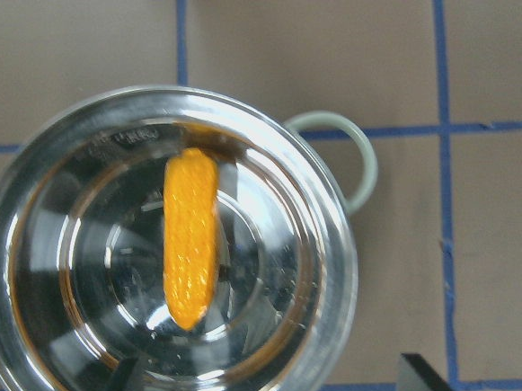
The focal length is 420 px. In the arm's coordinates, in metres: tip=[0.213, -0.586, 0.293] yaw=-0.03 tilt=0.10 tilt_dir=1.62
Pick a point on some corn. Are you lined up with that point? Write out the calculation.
Corn: at (191, 247)
Where the gripper would land: (252, 276)
Error right in the image ≈ -0.050 m
Error up in the image ≈ 0.031 m
Image right, in the arm's axes = (cos(yaw), sin(yaw)) = (cos(-0.03), sin(-0.03)) = (1.000, -0.030)
Image up, in the arm's axes = (-sin(yaw), cos(yaw)) = (0.030, 1.000)
Move = error right · image right + error up · image up = -0.050 · (1.000, -0.030) + 0.031 · (0.030, 1.000) = (-0.049, 0.033) m
New position = tip + move = (0.213, -0.586) + (-0.049, 0.033) = (0.164, -0.553) m
Length of the move = √((-0.049)² + 0.033²) = 0.059 m
Lined up (within 0.02 m)? 0.059 ≥ 0.02, so no
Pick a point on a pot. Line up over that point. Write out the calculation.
Pot: at (1, 269)
Where the gripper would land: (252, 276)
Error right in the image ≈ -0.186 m
Error up in the image ≈ 0.021 m
Image right, in the arm's axes = (cos(yaw), sin(yaw)) = (cos(-0.03), sin(-0.03)) = (1.000, -0.030)
Image up, in the arm's axes = (-sin(yaw), cos(yaw)) = (0.030, 1.000)
Move = error right · image right + error up · image up = -0.186 · (1.000, -0.030) + 0.021 · (0.030, 1.000) = (-0.185, 0.027) m
New position = tip + move = (0.213, -0.586) + (-0.185, 0.027) = (0.028, -0.559) m
Length of the move = √((-0.185)² + 0.027²) = 0.187 m
Lined up already (within 0.02 m)? 0.187 ≥ 0.02, so no
